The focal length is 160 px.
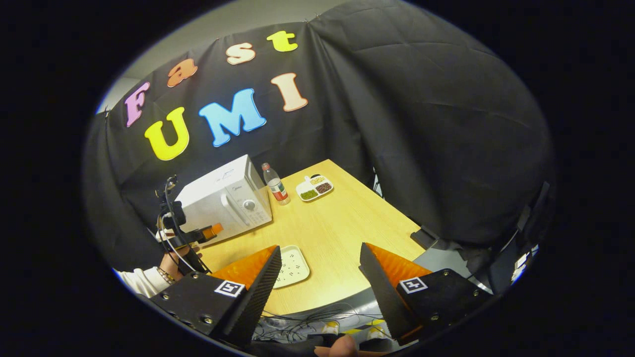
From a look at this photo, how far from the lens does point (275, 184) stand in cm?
63.4

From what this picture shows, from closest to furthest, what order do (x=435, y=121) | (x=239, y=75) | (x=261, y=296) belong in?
(x=261, y=296) < (x=435, y=121) < (x=239, y=75)

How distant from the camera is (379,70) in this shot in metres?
0.530

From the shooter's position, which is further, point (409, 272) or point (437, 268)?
point (437, 268)

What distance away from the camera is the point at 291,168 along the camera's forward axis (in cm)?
96.3

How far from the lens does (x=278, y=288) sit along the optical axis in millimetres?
337

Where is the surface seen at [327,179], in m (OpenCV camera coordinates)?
(0.040, -0.014, 0.734)

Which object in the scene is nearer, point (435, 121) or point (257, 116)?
point (435, 121)

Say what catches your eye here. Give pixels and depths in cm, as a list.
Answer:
- small white plate (293, 266): 40.0 cm

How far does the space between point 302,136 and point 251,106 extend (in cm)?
37.2

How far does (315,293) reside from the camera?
0.306 meters

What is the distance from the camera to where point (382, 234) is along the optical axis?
0.414 metres

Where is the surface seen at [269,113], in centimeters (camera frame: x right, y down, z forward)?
(-28.1, -44.9, 79.3)

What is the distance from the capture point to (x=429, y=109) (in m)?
0.457

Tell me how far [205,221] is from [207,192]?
0.143m

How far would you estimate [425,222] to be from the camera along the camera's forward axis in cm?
81.0

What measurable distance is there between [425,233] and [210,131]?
1119mm

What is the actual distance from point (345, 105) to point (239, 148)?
68.7 centimetres
